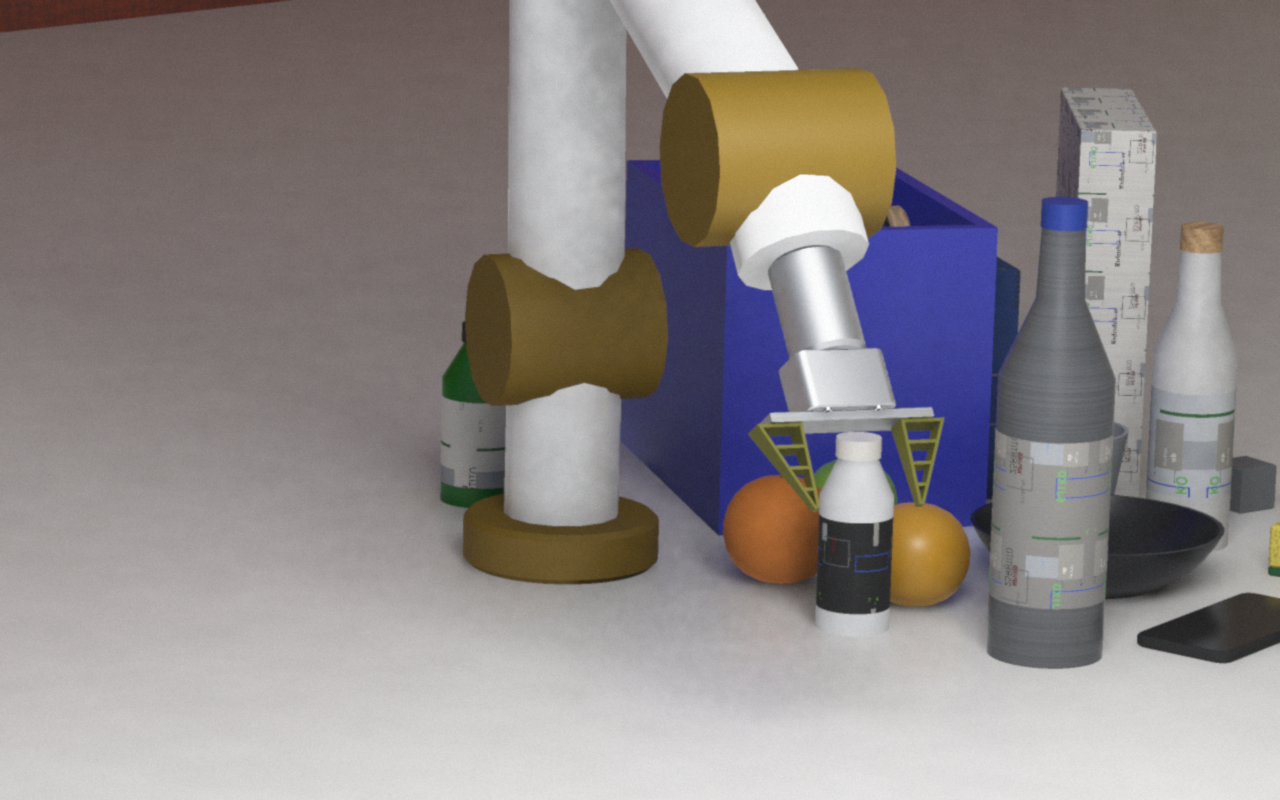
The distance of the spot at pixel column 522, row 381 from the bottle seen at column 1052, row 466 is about 0.39 m.
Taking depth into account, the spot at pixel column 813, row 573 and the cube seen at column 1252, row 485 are 0.41 m apart.
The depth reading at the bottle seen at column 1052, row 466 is 3.04 m.
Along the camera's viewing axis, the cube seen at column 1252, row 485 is 3.49 m out.
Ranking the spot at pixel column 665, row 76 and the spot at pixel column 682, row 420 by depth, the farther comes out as the spot at pixel column 682, row 420.
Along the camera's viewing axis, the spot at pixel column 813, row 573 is 3.25 m out.
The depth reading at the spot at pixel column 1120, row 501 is 3.35 m.
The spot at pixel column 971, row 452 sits 3.42 m from the camera.
